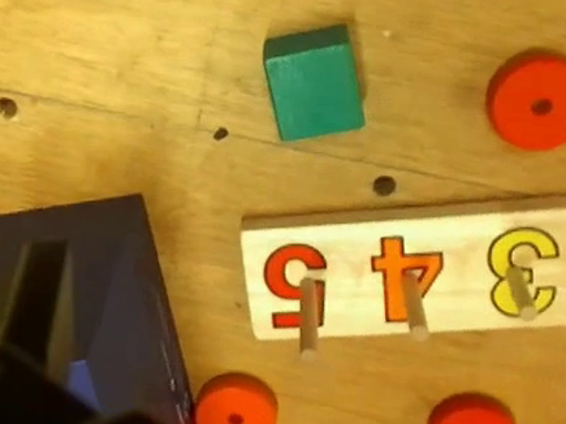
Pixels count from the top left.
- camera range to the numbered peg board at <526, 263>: 0.398 meters
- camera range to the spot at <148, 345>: 0.374 meters
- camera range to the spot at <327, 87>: 0.352 meters
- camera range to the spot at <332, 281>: 0.405 meters
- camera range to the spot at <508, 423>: 0.440 meters
